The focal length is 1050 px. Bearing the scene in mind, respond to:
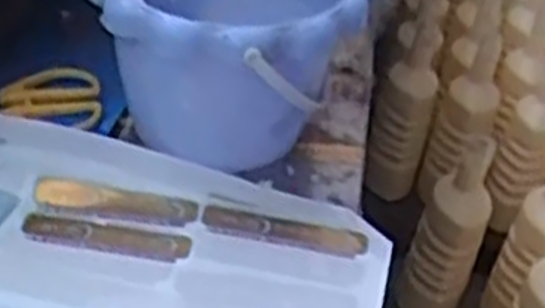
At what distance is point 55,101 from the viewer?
63.6cm

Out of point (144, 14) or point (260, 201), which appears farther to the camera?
point (260, 201)

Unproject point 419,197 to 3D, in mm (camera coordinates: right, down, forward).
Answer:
(217, 64, 1570)

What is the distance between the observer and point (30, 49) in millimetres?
741

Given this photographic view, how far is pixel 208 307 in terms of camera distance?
534mm

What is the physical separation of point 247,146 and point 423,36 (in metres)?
0.927

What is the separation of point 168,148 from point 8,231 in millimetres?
112

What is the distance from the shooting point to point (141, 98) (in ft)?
1.985

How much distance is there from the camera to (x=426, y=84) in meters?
1.453

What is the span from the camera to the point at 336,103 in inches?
27.12

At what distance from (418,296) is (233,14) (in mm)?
709

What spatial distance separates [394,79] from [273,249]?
34.95 inches

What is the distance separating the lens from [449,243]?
1244mm

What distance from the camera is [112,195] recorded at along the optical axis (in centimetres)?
58.9

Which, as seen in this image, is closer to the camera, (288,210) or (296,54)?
(296,54)

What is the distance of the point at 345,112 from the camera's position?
26.75 inches

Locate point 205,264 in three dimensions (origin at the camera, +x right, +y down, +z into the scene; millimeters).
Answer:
(-36, 59, 561)

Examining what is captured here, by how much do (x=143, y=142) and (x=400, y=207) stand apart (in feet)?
3.363

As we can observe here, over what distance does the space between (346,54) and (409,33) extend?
81.6cm

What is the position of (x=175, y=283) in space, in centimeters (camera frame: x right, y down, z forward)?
(-5.1, 6.8, 54.5)
